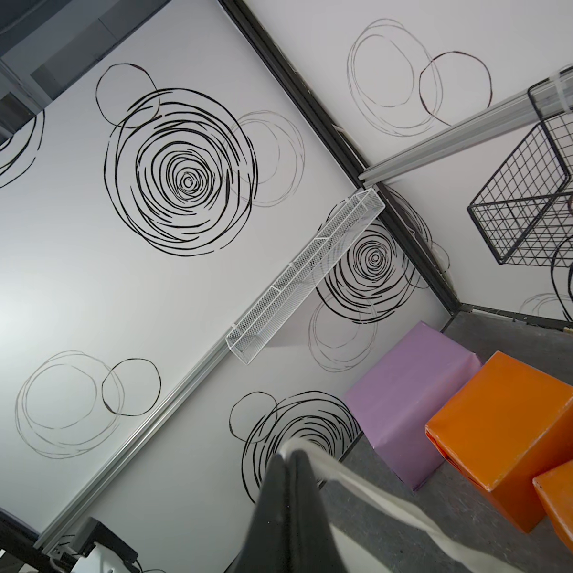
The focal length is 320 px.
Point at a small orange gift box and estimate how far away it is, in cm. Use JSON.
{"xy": [517, 422], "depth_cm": 44.5}
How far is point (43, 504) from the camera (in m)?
0.654
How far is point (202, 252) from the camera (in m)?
0.708
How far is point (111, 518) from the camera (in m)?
0.695
